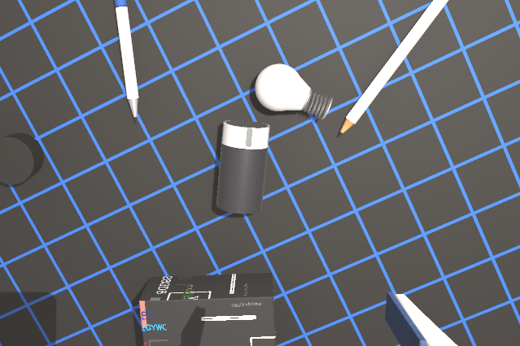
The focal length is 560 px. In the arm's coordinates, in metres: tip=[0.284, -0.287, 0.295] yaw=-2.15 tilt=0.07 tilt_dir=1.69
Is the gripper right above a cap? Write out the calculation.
Cap: pixel (15, 158)
Going straight down, the gripper lands at: (230, 130)
Error right in the image ≈ -0.155 m
Error up in the image ≈ -0.027 m
Image right, in the arm's axes = (cos(yaw), sin(yaw)) = (cos(-2.15), sin(-2.15)) = (-0.547, -0.837)
Image up, in the arm's axes = (-sin(yaw), cos(yaw)) = (0.837, -0.547)
Move = error right × image right + error up × image up = -0.155 × (-0.547, -0.837) + (-0.027) × (0.837, -0.547) = (0.062, 0.145) m
New position = tip + move = (0.284, -0.287) + (0.062, 0.145) = (0.346, -0.142) m
Length of the move = √(0.062² + 0.145²) = 0.158 m
Lined up (within 0.02 m)? 0.158 ≥ 0.02, so no
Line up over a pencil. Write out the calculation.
Pencil: pixel (410, 41)
Going straight down, the gripper lands at: (230, 130)
Error right in the image ≈ 0.121 m
Error up in the image ≈ 0.062 m
Image right, in the arm's axes = (cos(yaw), sin(yaw)) = (cos(-2.15), sin(-2.15)) = (-0.547, -0.837)
Image up, in the arm's axes = (-sin(yaw), cos(yaw)) = (0.837, -0.547)
Move = error right × image right + error up × image up = 0.121 × (-0.547, -0.837) + 0.062 × (0.837, -0.547) = (-0.014, -0.135) m
New position = tip + move = (0.284, -0.287) + (-0.014, -0.135) = (0.270, -0.422) m
Length of the move = √((-0.014)² + (-0.135)²) = 0.136 m
Already lined up (within 0.02 m)? 0.136 ≥ 0.02, so no
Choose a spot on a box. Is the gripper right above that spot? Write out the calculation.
Box: pixel (209, 321)
Going straight down, the gripper lands at: (230, 130)
Error right in the image ≈ -0.011 m
Error up in the image ≈ -0.135 m
Image right, in the arm's axes = (cos(yaw), sin(yaw)) = (cos(-2.15), sin(-2.15)) = (-0.547, -0.837)
Image up, in the arm's axes = (-sin(yaw), cos(yaw)) = (0.837, -0.547)
Move = error right × image right + error up × image up = -0.011 × (-0.547, -0.837) + (-0.135) × (0.837, -0.547) = (-0.107, 0.083) m
New position = tip + move = (0.284, -0.287) + (-0.107, 0.083) = (0.177, -0.204) m
Length of the move = √((-0.107)² + 0.083²) = 0.135 m
Lined up (within 0.02 m)? 0.135 ≥ 0.02, so no
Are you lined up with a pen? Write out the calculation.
Pen: pixel (127, 52)
Going straight down, the gripper lands at: (230, 130)
Error right in the image ≈ -0.075 m
Error up in the image ≈ 0.050 m
Image right, in the arm's axes = (cos(yaw), sin(yaw)) = (cos(-2.15), sin(-2.15)) = (-0.547, -0.837)
Image up, in the arm's axes = (-sin(yaw), cos(yaw)) = (0.837, -0.547)
Move = error right × image right + error up × image up = -0.075 × (-0.547, -0.837) + 0.050 × (0.837, -0.547) = (0.083, 0.035) m
New position = tip + move = (0.284, -0.287) + (0.083, 0.035) = (0.367, -0.252) m
Length of the move = √(0.083² + 0.035²) = 0.090 m
Lined up (within 0.02 m)? 0.090 ≥ 0.02, so no
